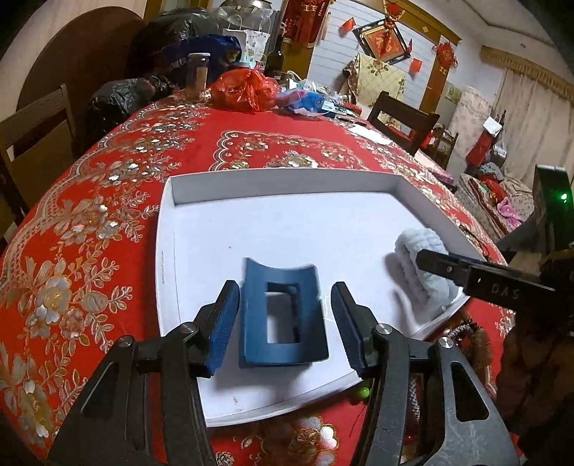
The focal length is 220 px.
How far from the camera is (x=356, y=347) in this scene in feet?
0.242

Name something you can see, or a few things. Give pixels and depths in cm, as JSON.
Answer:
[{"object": "scrunchie", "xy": [437, 288], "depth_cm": 15.8}, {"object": "white tray", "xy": [287, 175], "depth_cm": 25.1}]

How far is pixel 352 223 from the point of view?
0.246m

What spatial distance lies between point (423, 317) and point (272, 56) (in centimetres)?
97.0

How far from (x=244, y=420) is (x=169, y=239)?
148mm

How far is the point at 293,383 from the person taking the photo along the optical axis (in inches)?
4.57

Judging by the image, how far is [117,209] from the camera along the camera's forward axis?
0.637 feet

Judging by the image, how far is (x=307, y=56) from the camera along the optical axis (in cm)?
199.6

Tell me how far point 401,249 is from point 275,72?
0.881 meters

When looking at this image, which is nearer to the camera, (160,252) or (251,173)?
(160,252)

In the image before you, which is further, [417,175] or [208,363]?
[417,175]

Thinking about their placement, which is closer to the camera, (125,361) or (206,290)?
(125,361)

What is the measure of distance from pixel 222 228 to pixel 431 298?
0.668ft

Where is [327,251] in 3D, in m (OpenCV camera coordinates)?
(0.041, 0.016, 0.207)

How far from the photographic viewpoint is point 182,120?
43.6 centimetres

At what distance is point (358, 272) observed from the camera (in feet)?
0.636

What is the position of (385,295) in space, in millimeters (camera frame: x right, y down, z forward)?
(91, 55, 179)

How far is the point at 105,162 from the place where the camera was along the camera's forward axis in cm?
26.2
